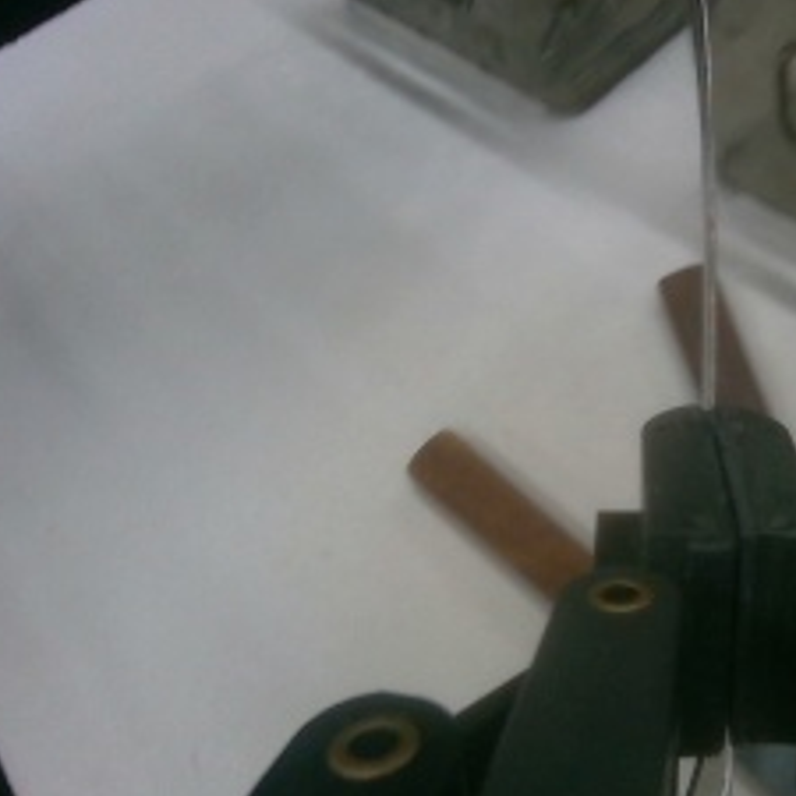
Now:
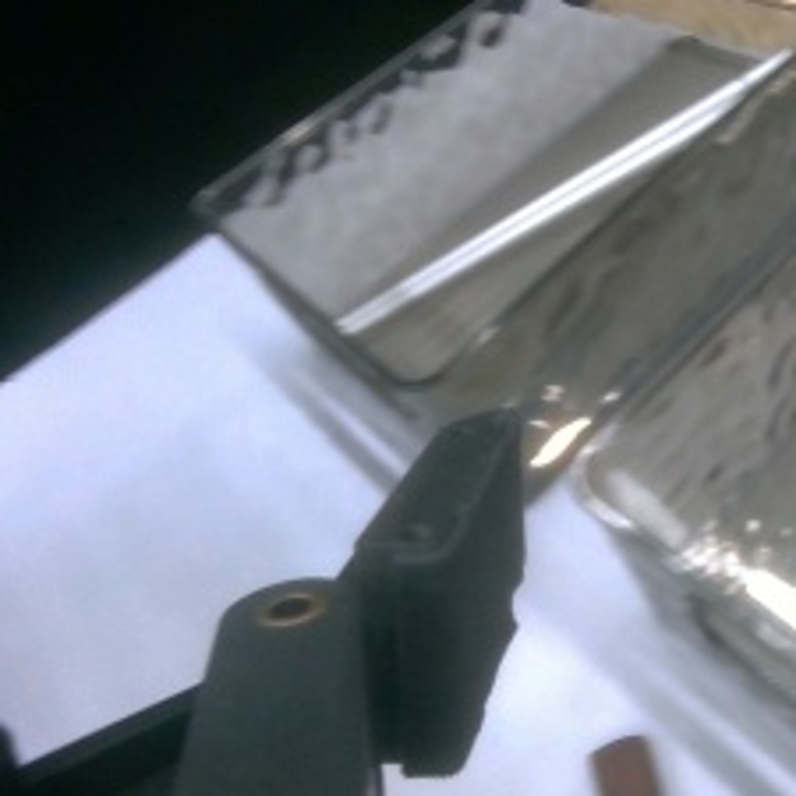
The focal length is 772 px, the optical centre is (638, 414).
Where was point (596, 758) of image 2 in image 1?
[664, 287]
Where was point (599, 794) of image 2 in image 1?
[666, 323]
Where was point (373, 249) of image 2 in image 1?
out of view
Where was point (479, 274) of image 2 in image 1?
out of view
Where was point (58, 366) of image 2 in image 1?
[68, 30]
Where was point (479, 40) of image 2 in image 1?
out of view
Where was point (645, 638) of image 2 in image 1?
[707, 206]
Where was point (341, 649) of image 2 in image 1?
on the gripper
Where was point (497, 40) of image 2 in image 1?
out of view
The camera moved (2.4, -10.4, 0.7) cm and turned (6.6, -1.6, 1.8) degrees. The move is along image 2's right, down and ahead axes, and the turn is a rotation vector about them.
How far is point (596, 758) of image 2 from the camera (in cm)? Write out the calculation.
Same point in image 1: (664, 287)
Lens distortion: small
Without the rotation = (664, 287) rotated by (-6.6, 1.6, -1.8) degrees = (683, 376)
Parallax in y = 376 - 758 = -382 px
Pixels from centre = 376 - 414 = -38 px
Depth = (focal length · move down - pixels from centre · move ahead) / parallax = (772 · (-10.4) - (-38) · 0.7) / (-382) = (-8028.8 - (-26.6)) / (-382) = -8002.2 / (-382) = 20.9 cm
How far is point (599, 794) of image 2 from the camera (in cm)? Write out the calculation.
Same point in image 1: (666, 323)
Lens distortion: small
Without the rotation = (666, 323) rotated by (-6.6, 1.6, -1.8) degrees = (686, 411)
Parallax in y = 411 - 794 = -383 px
Pixels from centre = 411 - 414 = -3 px
Depth = (focal length · move down - pixels from centre · move ahead) / parallax = (772 · (-10.4) - (-3) · 0.7) / (-383) = (-8028.8 - (-2.1)) / (-383) = -8026.7 / (-383) = 21.0 cm
